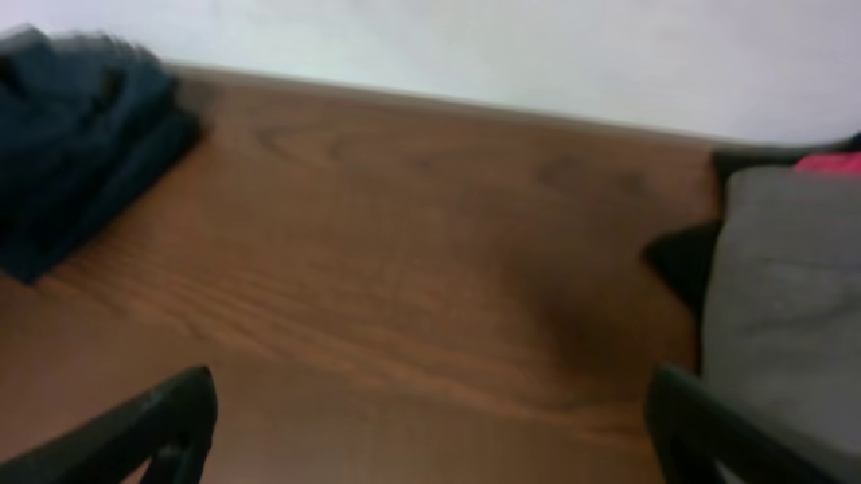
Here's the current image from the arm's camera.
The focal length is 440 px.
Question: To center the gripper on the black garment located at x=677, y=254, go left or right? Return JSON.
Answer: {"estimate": "right"}

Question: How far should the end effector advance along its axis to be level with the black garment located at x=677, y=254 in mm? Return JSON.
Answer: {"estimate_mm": 293}

